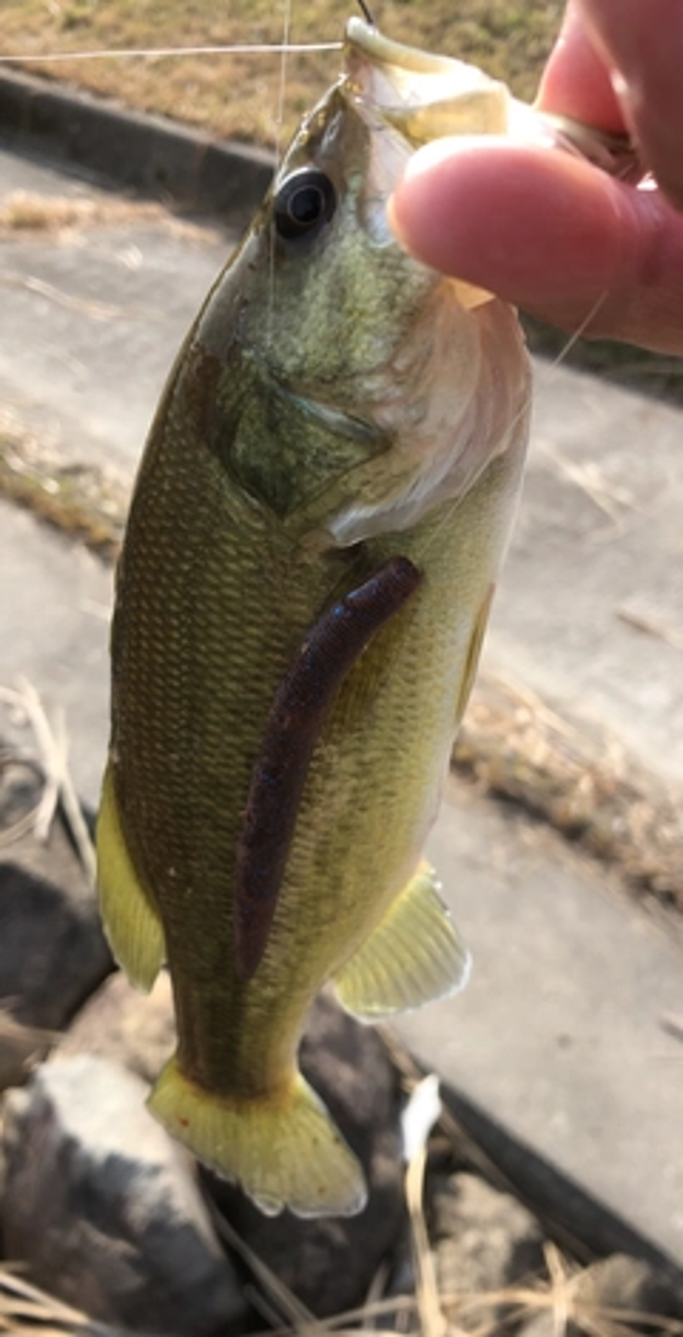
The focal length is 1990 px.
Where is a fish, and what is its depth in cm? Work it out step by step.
Location: (311, 627)
Edges: (260, 1207), (379, 38)
Size in the image = √((379 - 260)² + (1207 - 38)²) = 1175 px
Actual size ≈ 22.5 cm
Depth = focal length · actual size / size in the image = 1990 · 22.5 / 1175 = 38.1 cm
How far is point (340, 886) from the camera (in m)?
0.42
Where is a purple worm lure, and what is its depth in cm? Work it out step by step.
Location: (300, 746)
Edges: (237, 968), (391, 558)
Size in the image = √((391 - 237)² + (968 - 558)²) = 438 px
Actual size ≈ 8.2 cm
Depth = focal length · actual size / size in the image = 1990 · 8.2 / 438 = 37.3 cm
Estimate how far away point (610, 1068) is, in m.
0.56
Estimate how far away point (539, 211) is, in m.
0.32
